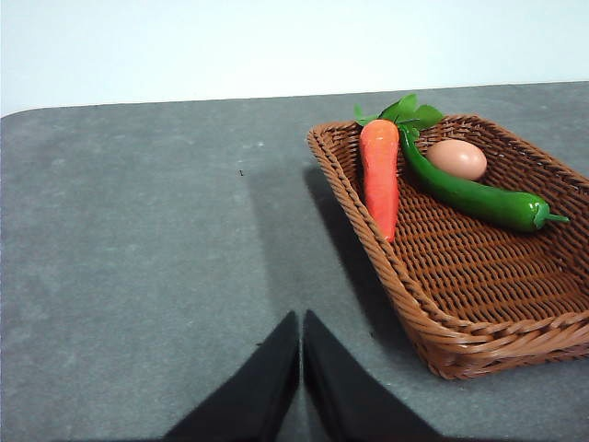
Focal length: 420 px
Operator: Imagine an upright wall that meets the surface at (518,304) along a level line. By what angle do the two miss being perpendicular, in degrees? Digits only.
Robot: 1
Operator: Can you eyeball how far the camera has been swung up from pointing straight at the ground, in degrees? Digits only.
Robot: 57
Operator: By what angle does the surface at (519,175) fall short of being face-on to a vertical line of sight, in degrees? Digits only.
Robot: 67
